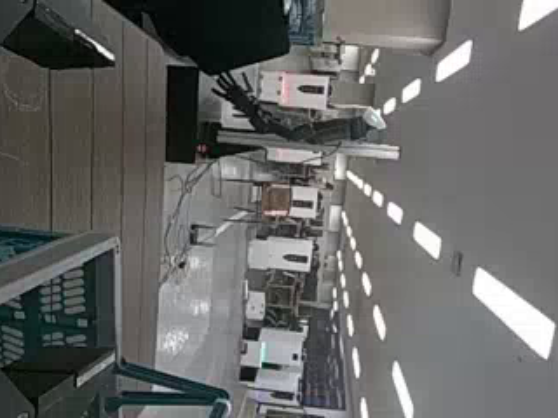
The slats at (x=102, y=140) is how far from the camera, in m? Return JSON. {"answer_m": 0.591}
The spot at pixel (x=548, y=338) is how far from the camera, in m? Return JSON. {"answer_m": 2.398}
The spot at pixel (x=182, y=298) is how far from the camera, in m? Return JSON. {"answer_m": 3.200}
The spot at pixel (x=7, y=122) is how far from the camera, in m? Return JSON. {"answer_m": 0.422}
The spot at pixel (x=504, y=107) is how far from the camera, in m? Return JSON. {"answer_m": 3.166}
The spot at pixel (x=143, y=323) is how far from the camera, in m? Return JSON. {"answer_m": 0.798}
